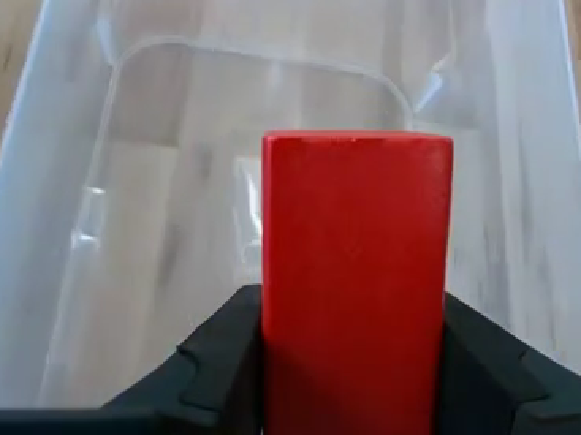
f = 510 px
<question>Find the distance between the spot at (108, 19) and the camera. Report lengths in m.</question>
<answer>0.208m</answer>
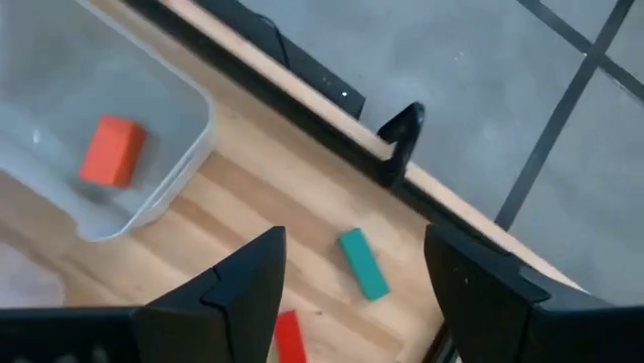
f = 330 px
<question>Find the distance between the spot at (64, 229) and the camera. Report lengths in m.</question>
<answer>0.299m</answer>
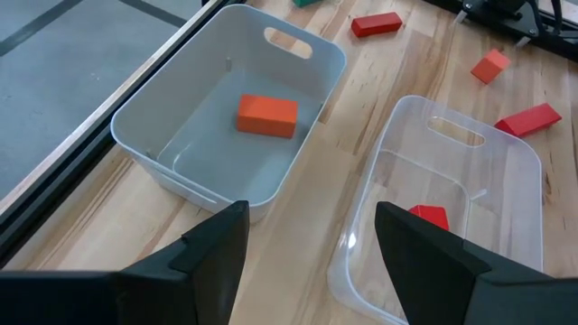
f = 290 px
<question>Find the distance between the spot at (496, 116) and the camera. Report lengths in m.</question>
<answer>0.401m</answer>
